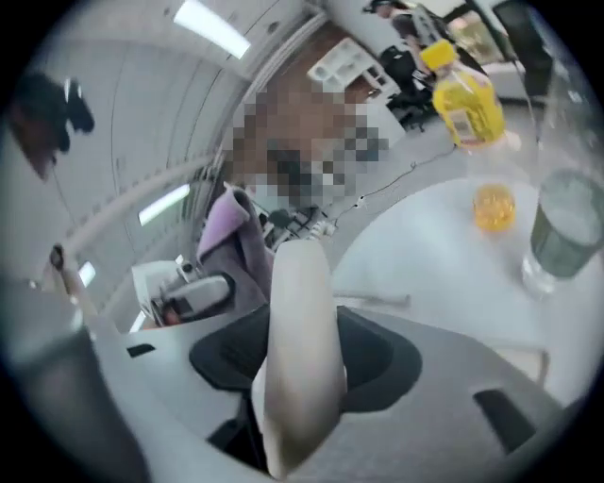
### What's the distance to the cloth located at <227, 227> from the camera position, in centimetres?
12.9 centimetres

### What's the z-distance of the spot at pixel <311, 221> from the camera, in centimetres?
306.6 centimetres

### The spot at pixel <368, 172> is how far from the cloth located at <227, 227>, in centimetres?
253.3 centimetres

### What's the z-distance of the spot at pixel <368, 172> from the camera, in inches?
83.0 inches

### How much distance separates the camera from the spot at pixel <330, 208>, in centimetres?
258.5 centimetres

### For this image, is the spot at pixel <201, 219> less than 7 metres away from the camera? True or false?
True

